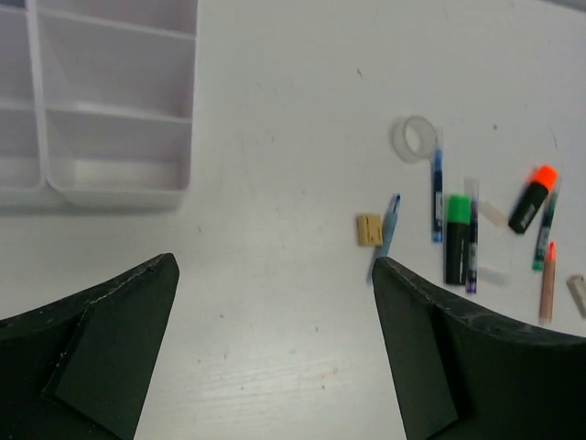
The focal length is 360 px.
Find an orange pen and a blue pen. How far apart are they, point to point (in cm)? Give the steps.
Orange pen: at (546, 312), depth ~ 44.5 cm
Blue pen: at (438, 156), depth ~ 42.8 cm
Gap in the image plane ~ 23.9 cm
Depth gap = 44.5 - 42.8 = 1.7 cm
Total distance = sqrt(gap in the image plane**2 + depth gap**2) = sqrt(23.9**2 + 1.7**2) = 24.0 cm
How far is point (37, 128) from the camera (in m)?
0.224
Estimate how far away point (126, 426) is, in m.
0.107
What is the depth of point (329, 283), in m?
0.366
